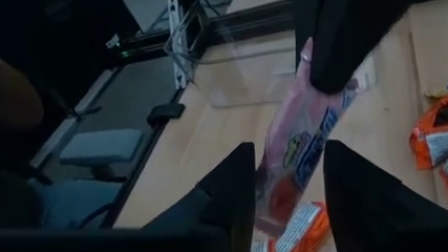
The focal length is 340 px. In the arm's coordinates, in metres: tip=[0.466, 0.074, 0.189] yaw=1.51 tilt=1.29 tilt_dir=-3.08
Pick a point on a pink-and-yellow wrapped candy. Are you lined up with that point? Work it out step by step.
Pink-and-yellow wrapped candy: at (300, 142)
Where the gripper would land if lowered vertically: (280, 154)
Offset right in the picture ≈ 0.007 m
Offset up in the picture ≈ 0.003 m
Picture right, in the arm's axes = (cos(yaw), sin(yaw)) = (cos(1.51), sin(1.51)) = (0.061, 0.998)
Picture up, in the arm's axes = (-sin(yaw), cos(yaw)) = (-0.998, 0.061)
Move = offset right × picture right + offset up × picture up = 0.007 × (0.061, 0.998) + 0.003 × (-0.998, 0.061) = (-0.003, 0.007) m
Goal = tip + move = (0.466, 0.074) + (-0.003, 0.007) = (0.463, 0.081) m
Length of the move = √((-0.003)² + 0.007²) = 0.008 m
Lined up (within 0.02 m)? 0.008 < 0.02, so yes
